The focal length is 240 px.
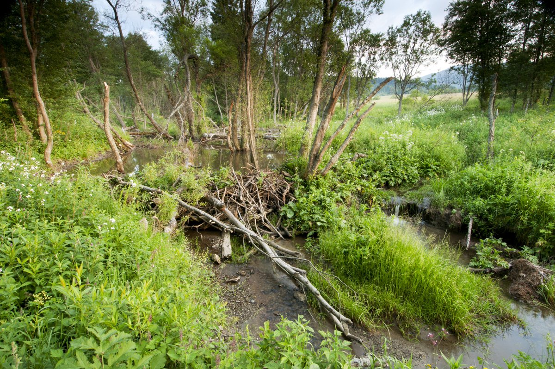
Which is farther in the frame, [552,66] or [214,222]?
[552,66]

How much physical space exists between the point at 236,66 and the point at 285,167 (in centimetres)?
1112

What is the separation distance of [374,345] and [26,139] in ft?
44.6

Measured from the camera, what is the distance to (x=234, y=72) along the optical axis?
1752 centimetres

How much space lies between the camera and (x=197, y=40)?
53.6ft

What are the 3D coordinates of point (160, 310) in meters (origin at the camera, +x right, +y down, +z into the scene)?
(-1.04, 1.12, 2.13)

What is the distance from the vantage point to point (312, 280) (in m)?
4.43

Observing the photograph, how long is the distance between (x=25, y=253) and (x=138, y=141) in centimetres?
1952

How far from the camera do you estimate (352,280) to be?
439 centimetres

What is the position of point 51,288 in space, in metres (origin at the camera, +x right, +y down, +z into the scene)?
(-2.01, 0.92, 2.14)

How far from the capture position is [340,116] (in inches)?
1312

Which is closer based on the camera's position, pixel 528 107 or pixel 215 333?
pixel 215 333

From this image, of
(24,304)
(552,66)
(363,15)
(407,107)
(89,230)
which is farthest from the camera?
(407,107)

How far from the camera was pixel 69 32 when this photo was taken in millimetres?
10664

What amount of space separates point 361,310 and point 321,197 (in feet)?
10.3

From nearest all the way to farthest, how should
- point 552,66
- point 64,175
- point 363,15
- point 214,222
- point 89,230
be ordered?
point 89,230 → point 64,175 → point 214,222 → point 552,66 → point 363,15

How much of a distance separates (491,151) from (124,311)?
1066 cm

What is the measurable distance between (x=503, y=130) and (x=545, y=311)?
10.0 m

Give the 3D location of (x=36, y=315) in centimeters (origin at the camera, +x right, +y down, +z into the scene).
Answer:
(-185, 100, 185)

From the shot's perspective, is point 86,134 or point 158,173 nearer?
point 158,173

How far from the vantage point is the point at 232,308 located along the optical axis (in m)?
3.88

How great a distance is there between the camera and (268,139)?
19172mm

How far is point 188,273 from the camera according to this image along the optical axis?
3754 millimetres
